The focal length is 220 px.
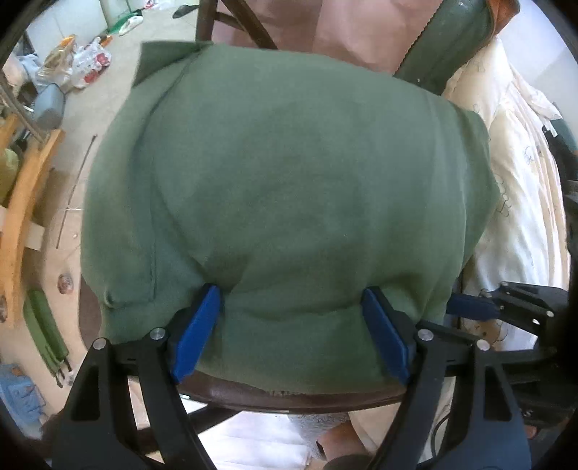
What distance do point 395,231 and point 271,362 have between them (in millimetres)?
91

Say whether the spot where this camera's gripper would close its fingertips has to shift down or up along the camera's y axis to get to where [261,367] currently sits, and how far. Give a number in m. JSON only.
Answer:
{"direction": "down", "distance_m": 0.034}

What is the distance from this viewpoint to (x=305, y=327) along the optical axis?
0.104 m

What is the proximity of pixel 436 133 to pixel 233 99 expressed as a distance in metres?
0.122

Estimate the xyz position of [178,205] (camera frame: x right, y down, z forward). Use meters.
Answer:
(-0.054, -0.013, 0.097)

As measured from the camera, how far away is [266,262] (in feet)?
0.332

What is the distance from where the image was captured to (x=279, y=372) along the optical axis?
0.319 ft

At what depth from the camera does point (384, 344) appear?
0.078 m

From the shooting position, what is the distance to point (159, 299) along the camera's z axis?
92 millimetres

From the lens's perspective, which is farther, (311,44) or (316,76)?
(311,44)

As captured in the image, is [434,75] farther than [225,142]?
Yes

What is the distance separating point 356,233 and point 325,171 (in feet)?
0.108

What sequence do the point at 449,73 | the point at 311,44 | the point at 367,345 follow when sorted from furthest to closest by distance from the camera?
the point at 311,44 → the point at 449,73 → the point at 367,345

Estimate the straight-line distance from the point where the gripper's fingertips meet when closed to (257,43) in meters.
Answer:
0.278

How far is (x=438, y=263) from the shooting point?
0.101 m

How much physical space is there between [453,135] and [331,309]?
13.8cm

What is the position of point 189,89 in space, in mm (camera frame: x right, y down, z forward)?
(-60, -85, 102)

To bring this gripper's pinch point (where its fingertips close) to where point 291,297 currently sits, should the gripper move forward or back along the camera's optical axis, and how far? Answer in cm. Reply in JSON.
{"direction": "back", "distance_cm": 2.6}

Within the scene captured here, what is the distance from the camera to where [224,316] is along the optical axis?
0.343 ft

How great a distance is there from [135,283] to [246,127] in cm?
9.5

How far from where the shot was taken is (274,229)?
0.101m

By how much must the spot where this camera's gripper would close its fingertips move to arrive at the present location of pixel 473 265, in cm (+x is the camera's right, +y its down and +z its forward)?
(16.9, -0.5, 2.1)

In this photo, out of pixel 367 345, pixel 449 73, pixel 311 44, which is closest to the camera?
pixel 367 345

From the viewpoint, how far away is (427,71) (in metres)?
0.197

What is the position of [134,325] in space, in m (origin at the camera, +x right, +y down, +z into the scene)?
(-0.077, 0.046, 0.083)

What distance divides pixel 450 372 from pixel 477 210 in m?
0.103

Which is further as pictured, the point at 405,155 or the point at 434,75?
the point at 434,75
